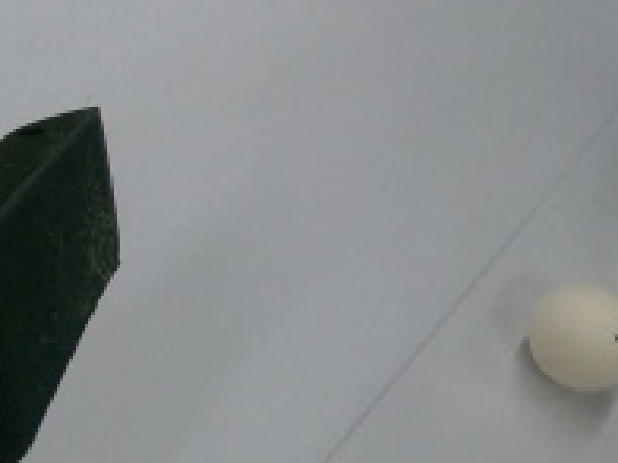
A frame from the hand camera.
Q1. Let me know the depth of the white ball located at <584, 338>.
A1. 23.9 cm

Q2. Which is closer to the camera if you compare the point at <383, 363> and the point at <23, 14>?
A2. the point at <383, 363>

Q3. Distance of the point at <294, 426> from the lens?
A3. 23.8 cm

